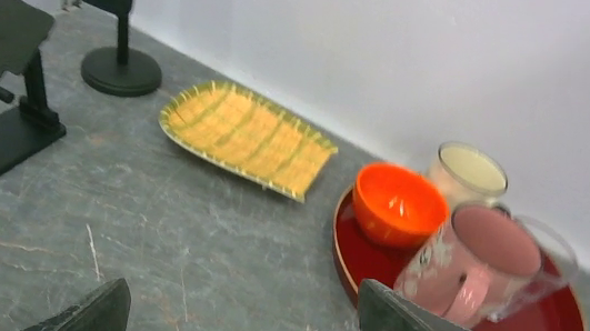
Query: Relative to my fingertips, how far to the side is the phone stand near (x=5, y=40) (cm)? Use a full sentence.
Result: In the left-right direction, the phone stand near (x=5, y=40) is displaced from the claw by 23.1 cm left.
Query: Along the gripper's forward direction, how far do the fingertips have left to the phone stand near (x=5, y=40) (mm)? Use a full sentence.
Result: Moving straight along its axis, the tool tip reaches the level of the phone stand near (x=5, y=40) after 327 mm.
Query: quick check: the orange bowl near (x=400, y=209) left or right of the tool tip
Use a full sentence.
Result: The lateral correction needed for the orange bowl near (x=400, y=209) is to the right.
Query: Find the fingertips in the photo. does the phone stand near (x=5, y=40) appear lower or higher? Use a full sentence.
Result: The phone stand near (x=5, y=40) is higher in the photo.
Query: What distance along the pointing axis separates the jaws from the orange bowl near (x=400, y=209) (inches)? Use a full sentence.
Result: The gripper's remaining advance to be level with the orange bowl near (x=400, y=209) is 10.7 in.
